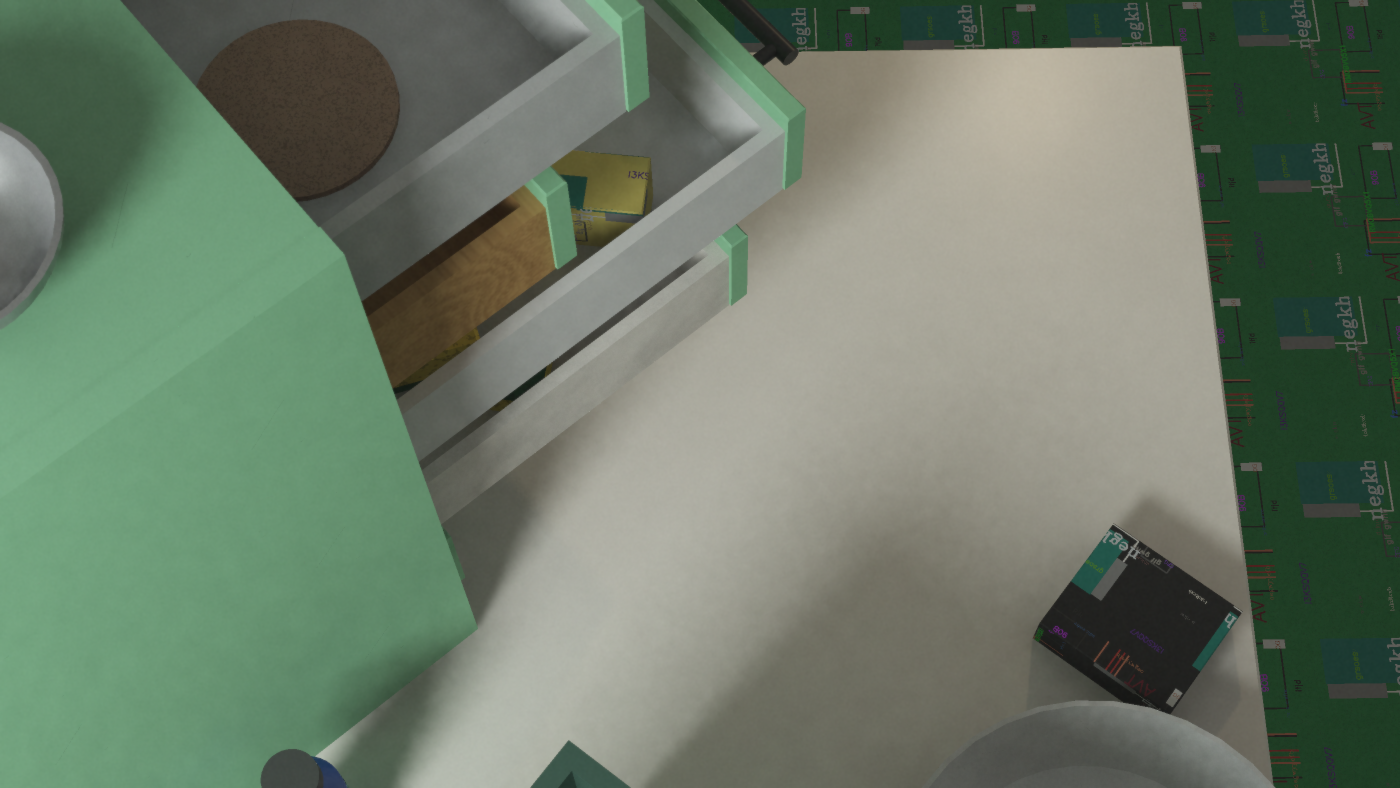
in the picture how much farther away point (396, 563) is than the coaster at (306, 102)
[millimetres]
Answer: approximately 140 mm
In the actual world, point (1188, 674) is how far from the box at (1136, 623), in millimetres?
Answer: approximately 41 mm
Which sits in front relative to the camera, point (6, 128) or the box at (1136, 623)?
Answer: point (6, 128)
